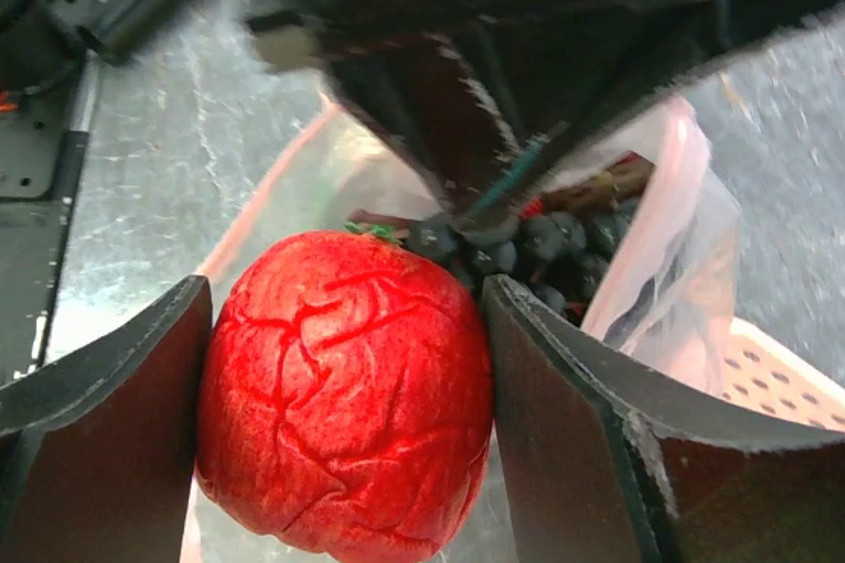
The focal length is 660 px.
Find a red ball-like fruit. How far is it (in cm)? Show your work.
Location: (347, 382)
Opposite edges: (209, 350), (488, 443)
Span in the image = √((488 - 209)² + (443 - 350)²) = 294 px
Physical span ≈ 5.7 cm
Depth = focal length · physical span / span in the image = 660 · 5.7 / 294 = 12.8 cm
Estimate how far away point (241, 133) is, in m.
0.43
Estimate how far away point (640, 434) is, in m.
0.07
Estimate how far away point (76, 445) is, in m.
0.07
